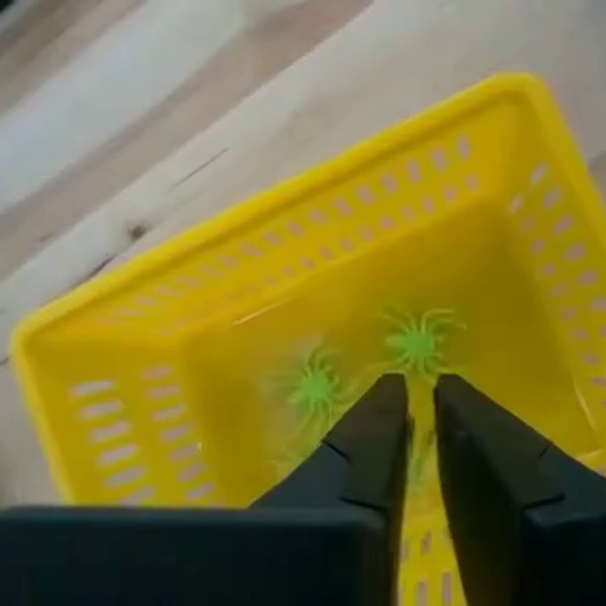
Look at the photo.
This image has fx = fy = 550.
(1) Relative to my gripper, is the yellow basket at (x=337, y=201) on the left or the right?
[A] left
[B] right
Solution: [A] left
(2) Should the gripper go up or down in the onboard camera view so it's aimed squarely at the yellow basket at (x=337, y=201)?
[A] up
[B] down
Solution: [A] up
(3) Quick check: fingertips to the yellow basket at (x=337, y=201), along the approach axis, how far?
[A] 13 mm
[B] 7 mm
[C] 24 mm
[D] 44 mm
Solution: [D] 44 mm
